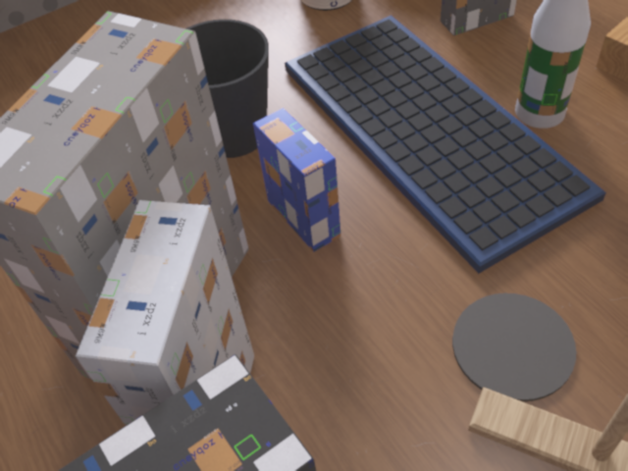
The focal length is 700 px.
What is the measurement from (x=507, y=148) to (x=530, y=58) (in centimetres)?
7.8

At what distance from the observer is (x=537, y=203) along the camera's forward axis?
560 mm

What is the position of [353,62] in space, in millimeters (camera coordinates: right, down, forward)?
(39, -170, 686)

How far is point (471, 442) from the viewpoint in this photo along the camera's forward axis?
0.463m

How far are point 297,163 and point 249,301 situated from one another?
4.62 inches

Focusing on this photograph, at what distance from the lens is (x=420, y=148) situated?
60.7 centimetres

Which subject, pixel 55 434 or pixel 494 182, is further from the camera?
pixel 494 182

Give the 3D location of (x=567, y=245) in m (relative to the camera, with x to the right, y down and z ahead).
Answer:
(0.200, 0.008, 0.553)

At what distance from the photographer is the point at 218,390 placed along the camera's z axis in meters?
0.322

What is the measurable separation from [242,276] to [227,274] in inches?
5.34

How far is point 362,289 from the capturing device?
54.2cm

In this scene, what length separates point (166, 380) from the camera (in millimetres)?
334

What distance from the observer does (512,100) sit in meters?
0.659

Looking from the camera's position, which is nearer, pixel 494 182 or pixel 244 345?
pixel 244 345

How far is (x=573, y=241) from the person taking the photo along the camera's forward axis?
1.821 ft

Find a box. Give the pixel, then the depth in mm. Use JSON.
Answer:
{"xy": [105, 161], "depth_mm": 364}

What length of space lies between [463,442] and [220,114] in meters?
0.321

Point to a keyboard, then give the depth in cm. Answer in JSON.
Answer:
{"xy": [444, 141], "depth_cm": 60.9}

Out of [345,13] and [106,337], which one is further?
[345,13]
